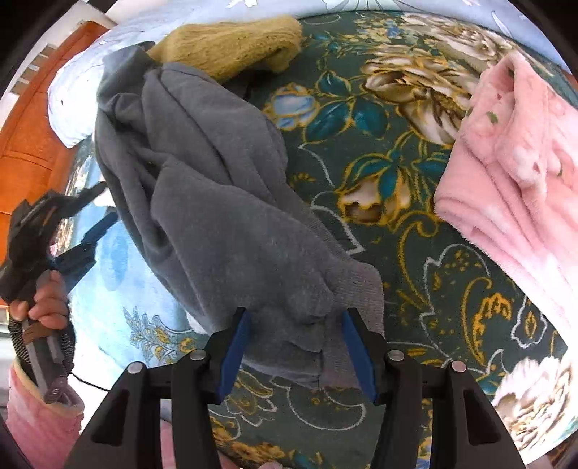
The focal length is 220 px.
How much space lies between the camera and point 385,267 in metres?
0.144

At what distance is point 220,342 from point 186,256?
0.054 m

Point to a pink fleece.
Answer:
(506, 162)

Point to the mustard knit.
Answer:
[231, 40]

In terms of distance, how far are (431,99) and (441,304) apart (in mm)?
188

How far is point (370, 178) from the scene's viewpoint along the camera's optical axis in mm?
157

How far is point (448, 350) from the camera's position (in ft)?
0.380

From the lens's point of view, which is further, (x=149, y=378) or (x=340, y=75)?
(x=340, y=75)

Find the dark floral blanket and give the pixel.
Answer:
(415, 253)

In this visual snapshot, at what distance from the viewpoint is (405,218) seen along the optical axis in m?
0.144

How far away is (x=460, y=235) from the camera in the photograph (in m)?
0.127

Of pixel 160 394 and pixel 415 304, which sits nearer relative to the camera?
pixel 160 394

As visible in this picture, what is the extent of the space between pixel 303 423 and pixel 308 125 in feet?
0.863

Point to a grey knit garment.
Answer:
(217,202)

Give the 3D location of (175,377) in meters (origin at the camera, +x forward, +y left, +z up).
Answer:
(0.061, 0.039, -0.045)

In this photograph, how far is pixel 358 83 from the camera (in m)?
0.174

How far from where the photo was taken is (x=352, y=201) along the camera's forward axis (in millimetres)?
159

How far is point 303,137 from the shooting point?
0.598 feet

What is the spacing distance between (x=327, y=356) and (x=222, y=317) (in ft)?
0.222

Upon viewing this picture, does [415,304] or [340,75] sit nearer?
[415,304]

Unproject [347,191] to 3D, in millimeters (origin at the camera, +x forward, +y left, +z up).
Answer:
(162, -45, 44)
